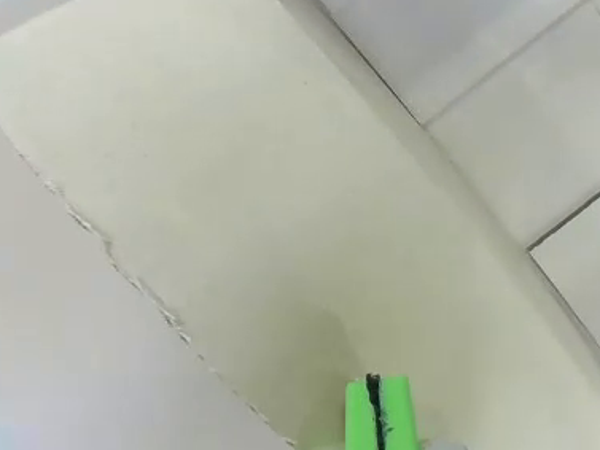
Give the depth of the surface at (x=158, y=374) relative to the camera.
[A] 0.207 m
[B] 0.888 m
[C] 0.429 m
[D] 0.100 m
C
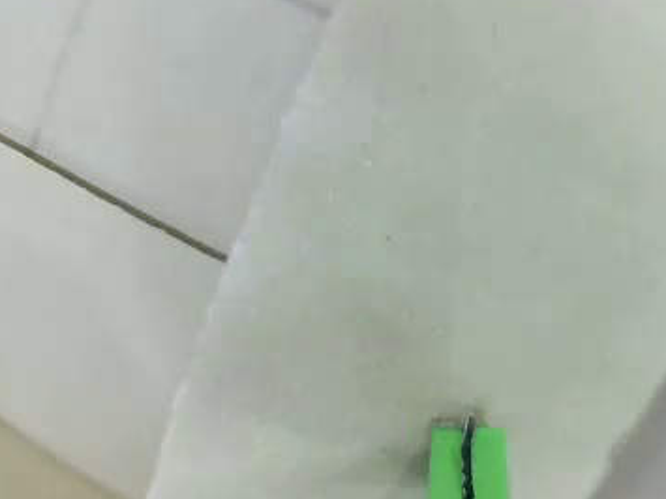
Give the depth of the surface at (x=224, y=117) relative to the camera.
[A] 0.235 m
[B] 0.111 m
A
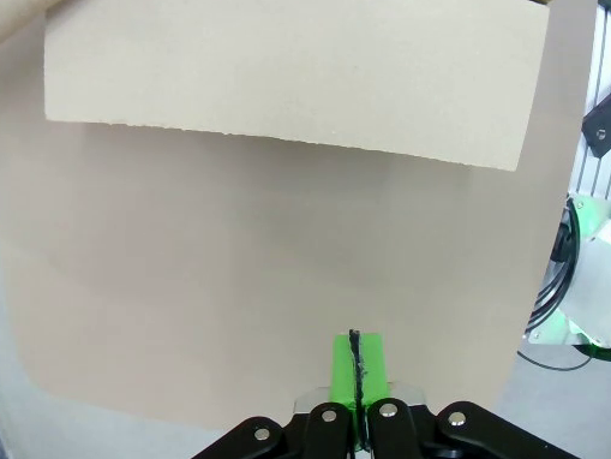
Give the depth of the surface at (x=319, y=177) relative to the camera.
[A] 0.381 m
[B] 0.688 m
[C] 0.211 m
A
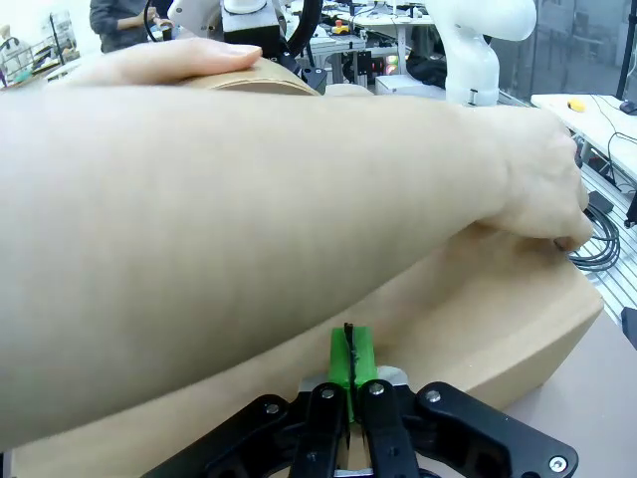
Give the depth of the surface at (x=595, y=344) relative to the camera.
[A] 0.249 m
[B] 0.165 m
A
